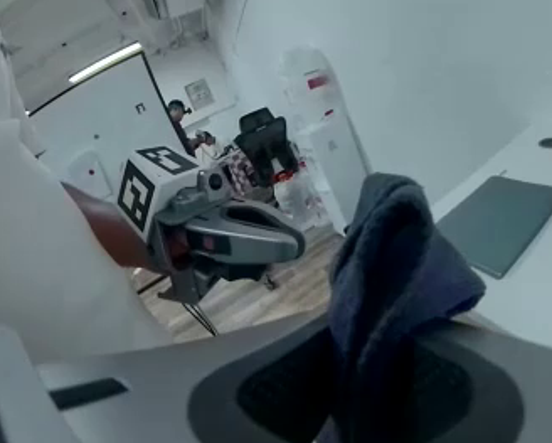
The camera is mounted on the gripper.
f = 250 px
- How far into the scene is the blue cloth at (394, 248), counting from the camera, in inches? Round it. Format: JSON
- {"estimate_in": 3}
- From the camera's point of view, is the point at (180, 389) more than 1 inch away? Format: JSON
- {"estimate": true}
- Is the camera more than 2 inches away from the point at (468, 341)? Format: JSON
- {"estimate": true}
